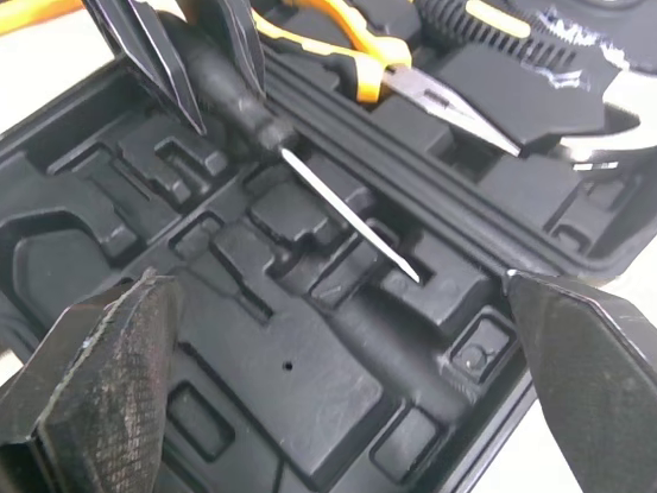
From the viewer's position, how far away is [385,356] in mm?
168

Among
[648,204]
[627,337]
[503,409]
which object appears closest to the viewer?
[627,337]

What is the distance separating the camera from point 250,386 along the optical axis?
0.516 feet

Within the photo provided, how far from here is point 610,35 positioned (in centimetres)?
23.8

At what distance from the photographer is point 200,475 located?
0.151 m

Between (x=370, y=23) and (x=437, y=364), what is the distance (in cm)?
17.1

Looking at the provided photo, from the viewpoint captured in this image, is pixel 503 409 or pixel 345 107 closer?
pixel 503 409

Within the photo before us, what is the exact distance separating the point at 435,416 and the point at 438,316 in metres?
0.034

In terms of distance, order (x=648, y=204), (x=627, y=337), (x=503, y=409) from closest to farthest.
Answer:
(x=627, y=337)
(x=503, y=409)
(x=648, y=204)

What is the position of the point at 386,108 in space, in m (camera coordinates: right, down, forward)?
(0.025, -0.061, 0.210)

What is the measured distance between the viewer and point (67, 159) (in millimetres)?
212

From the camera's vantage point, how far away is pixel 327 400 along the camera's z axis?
0.514 ft

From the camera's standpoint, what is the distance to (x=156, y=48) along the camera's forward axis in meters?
0.168

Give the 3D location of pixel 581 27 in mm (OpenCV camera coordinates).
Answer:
(126, -109, 239)

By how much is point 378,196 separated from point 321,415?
89mm

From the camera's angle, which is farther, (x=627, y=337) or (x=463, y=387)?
(x=463, y=387)

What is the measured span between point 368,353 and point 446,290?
0.036m

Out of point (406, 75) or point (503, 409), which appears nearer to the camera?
point (503, 409)

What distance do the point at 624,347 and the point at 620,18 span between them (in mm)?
246

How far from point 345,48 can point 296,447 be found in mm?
181

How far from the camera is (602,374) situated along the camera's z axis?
2.70 inches

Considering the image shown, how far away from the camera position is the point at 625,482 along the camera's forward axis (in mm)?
64

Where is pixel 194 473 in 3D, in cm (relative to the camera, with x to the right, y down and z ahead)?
(-4.5, 7.5, 15.2)
